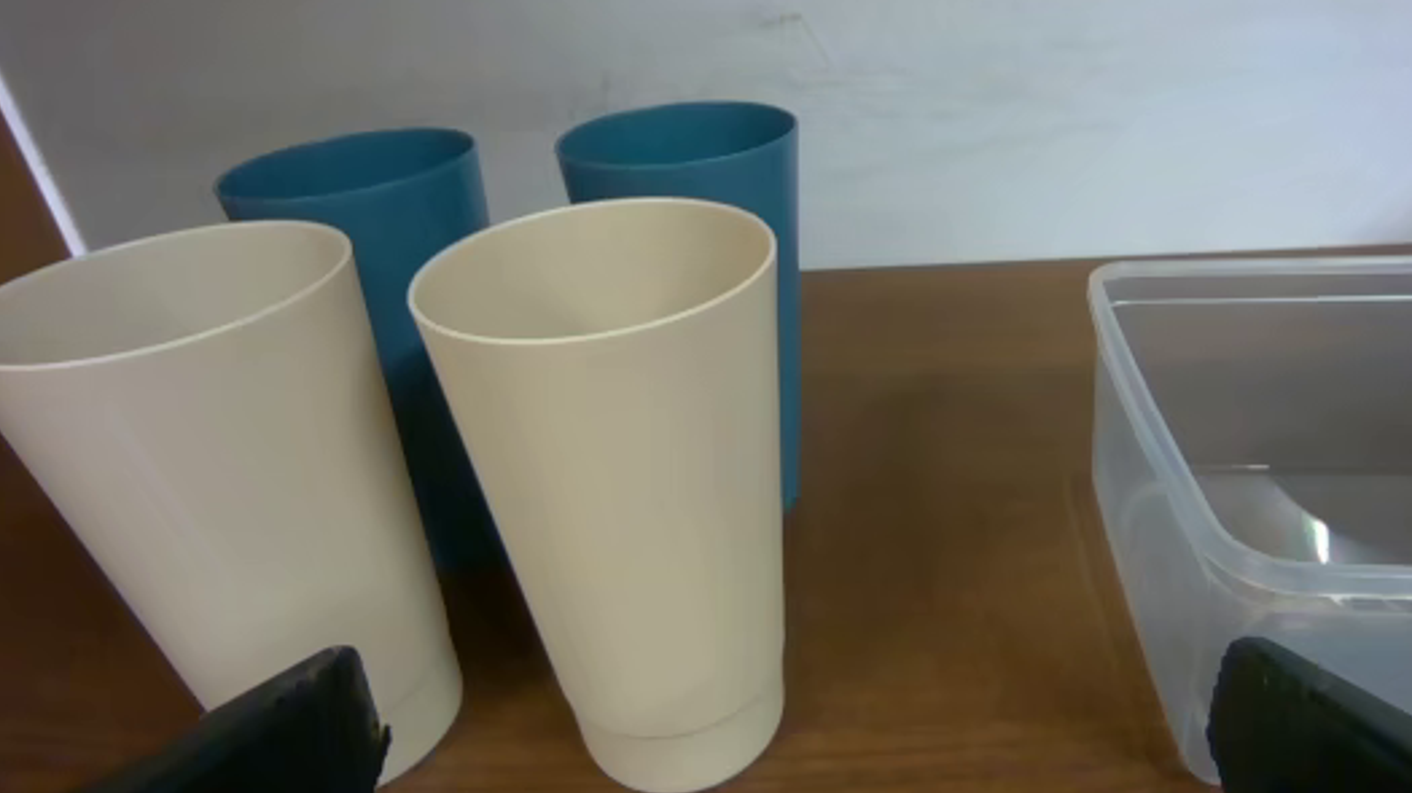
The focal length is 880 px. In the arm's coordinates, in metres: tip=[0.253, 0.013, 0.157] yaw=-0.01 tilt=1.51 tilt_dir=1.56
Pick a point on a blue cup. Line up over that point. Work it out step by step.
Blue cup: at (385, 186)
Going straight down, the gripper lands: below the image
Error right in the image ≈ -0.135 m
Error up in the image ≈ 0.212 m
Image right, in the arm's axes = (cos(yaw), sin(yaw)) = (cos(-0.01), sin(-0.01)) = (1.000, -0.010)
Image up, in the arm's axes = (-sin(yaw), cos(yaw)) = (0.010, 1.000)
Move = error right * image right + error up * image up = -0.135 * (1.000, -0.010) + 0.212 * (0.010, 1.000) = (-0.133, 0.213) m
New position = tip + move = (0.253, 0.013) + (-0.133, 0.213) = (0.120, 0.226) m
Distance to move = sqrt((-0.133)^2 + 0.213^2) = 0.251 m
Lined up already (within 0.02 m)? 0.251 >= 0.02, so no
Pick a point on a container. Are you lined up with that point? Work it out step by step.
Container: at (1289, 380)
Going straight down, the gripper lands: below the image
Error right in the image ≈ 0.200 m
Error up in the image ≈ 0.253 m
Image right, in the arm's axes = (cos(yaw), sin(yaw)) = (cos(-0.01), sin(-0.01)) = (1.000, -0.010)
Image up, in the arm's axes = (-sin(yaw), cos(yaw)) = (0.010, 1.000)
Move = error right * image right + error up * image up = 0.200 * (1.000, -0.010) + 0.253 * (0.010, 1.000) = (0.203, 0.251) m
New position = tip + move = (0.253, 0.013) + (0.203, 0.251) = (0.456, 0.264) m
Distance to move = sqrt(0.203^2 + 0.251^2) = 0.323 m
Lined up (within 0.02 m)? 0.323 >= 0.02, so no
